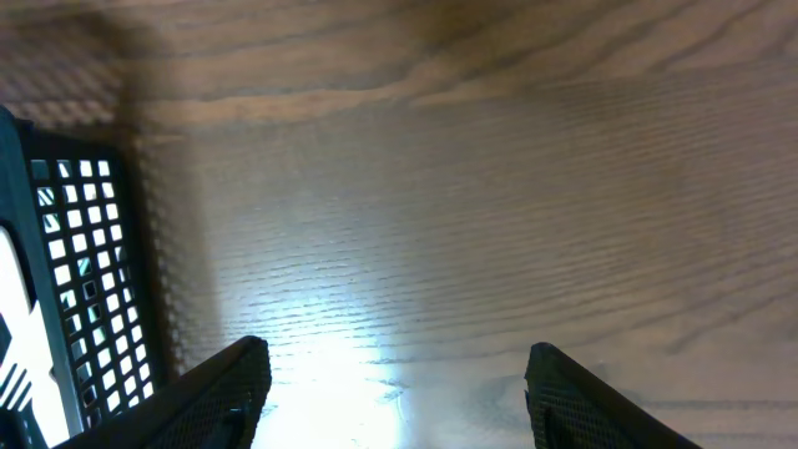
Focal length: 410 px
Which way is the black basket at [67, 213], left or right of the gripper jaws?
A. right
B. left
Answer: B
How far forward, along the gripper's axis, is the black basket at [67, 213] from the tips of the jaws?
A. 10cm
B. 6cm
Answer: A
